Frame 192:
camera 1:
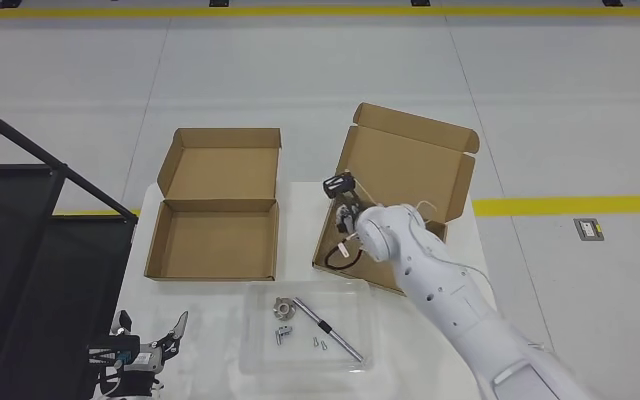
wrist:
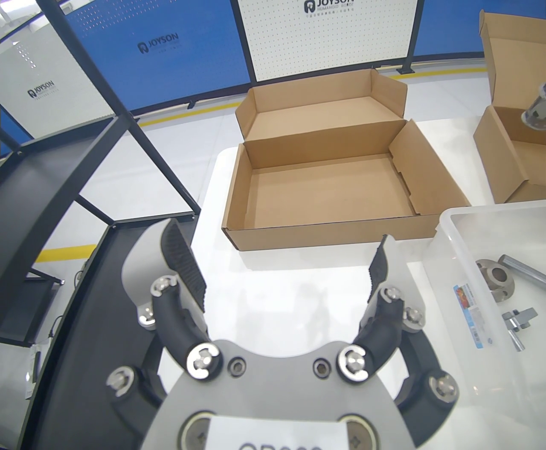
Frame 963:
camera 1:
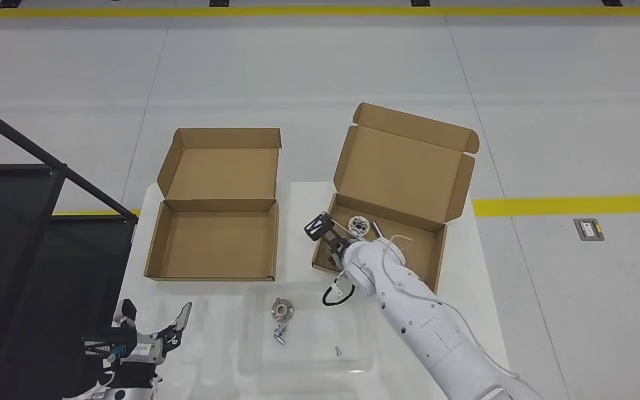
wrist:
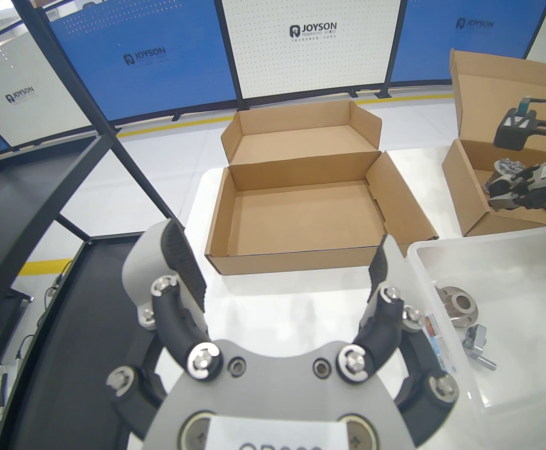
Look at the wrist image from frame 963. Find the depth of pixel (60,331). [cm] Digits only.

50

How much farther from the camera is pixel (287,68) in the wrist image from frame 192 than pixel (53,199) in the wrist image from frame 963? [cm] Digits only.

146

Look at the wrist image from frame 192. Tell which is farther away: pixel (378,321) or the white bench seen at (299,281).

white bench seen at (299,281)

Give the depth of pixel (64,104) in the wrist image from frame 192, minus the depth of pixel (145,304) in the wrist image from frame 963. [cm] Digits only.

170

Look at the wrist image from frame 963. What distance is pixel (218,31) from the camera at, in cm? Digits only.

147

